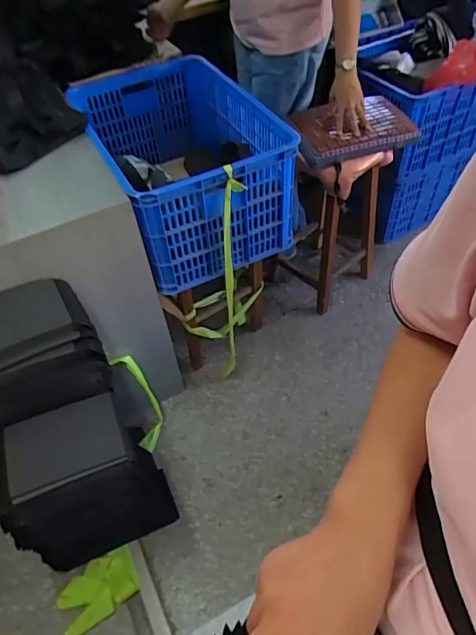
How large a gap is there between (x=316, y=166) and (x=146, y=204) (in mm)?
510

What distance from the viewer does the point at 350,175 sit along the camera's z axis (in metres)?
1.279

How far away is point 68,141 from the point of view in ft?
3.645

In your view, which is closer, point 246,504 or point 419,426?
point 419,426

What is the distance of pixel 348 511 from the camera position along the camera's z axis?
332 mm

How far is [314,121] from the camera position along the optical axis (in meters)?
1.275

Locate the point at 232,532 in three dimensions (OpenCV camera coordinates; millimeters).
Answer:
(-13, 551, 1219)

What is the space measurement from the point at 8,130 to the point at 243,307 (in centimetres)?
79.2

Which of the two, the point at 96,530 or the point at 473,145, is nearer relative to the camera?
the point at 96,530

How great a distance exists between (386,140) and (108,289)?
82.9cm

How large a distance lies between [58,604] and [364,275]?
1370 millimetres

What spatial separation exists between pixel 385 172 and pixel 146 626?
1385mm

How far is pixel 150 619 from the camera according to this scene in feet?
3.682

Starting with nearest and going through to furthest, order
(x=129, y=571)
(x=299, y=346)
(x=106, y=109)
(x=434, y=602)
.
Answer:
1. (x=434, y=602)
2. (x=129, y=571)
3. (x=106, y=109)
4. (x=299, y=346)

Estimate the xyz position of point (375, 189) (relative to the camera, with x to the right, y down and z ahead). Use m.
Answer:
(0.442, -0.409, 1.522)

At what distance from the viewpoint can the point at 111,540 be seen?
1198mm

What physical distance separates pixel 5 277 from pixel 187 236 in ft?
1.285

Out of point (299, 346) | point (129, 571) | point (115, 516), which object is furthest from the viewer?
point (299, 346)

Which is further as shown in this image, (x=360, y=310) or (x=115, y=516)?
(x=360, y=310)

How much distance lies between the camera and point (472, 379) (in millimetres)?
242

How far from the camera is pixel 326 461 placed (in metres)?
1.317

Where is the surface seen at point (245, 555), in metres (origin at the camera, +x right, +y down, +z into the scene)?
(0.018, 0.588, 1.173)

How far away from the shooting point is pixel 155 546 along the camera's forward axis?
1220mm
